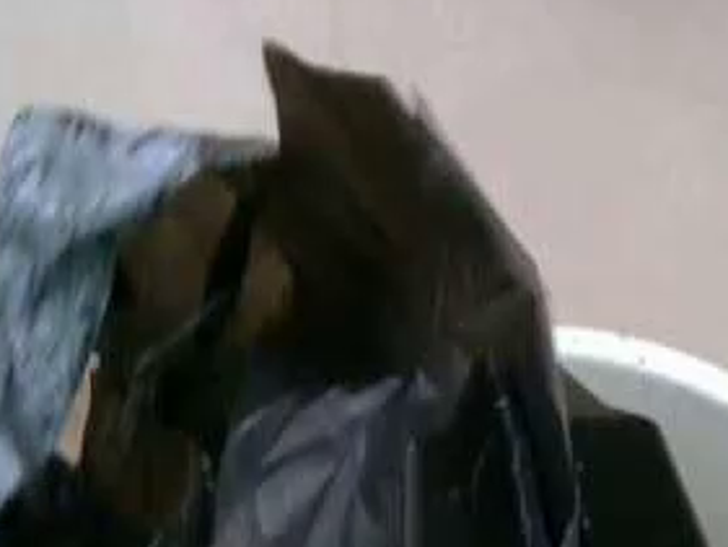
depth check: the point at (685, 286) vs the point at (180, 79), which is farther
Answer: That's the point at (180, 79).
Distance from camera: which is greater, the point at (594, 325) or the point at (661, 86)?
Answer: I'd go with the point at (594, 325).
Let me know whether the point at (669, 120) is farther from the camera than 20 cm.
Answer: Yes.
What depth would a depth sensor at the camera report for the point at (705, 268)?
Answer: It's 42.4 cm away.
